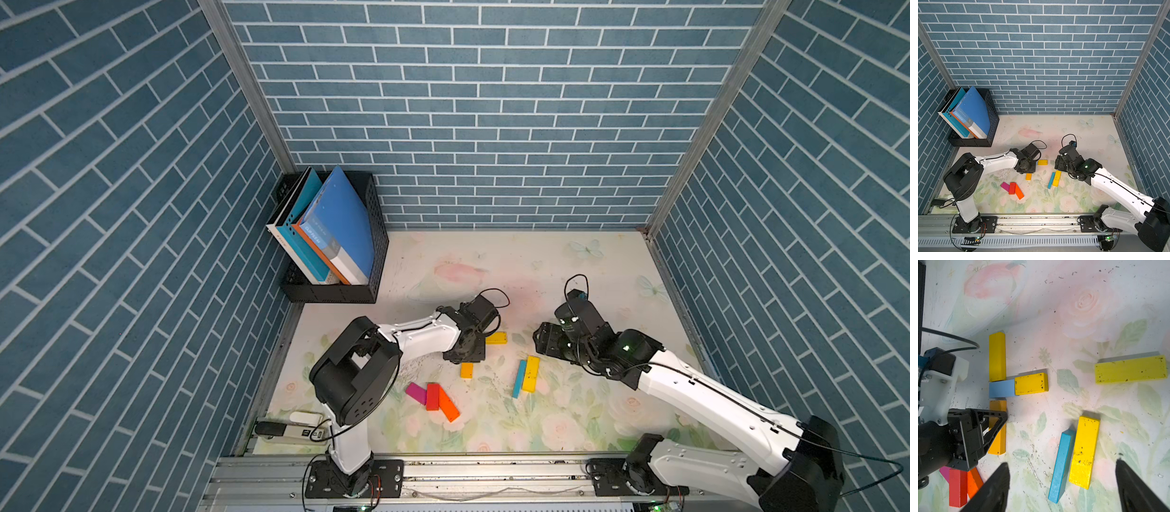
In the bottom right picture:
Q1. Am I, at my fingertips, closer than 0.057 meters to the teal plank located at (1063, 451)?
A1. Nope

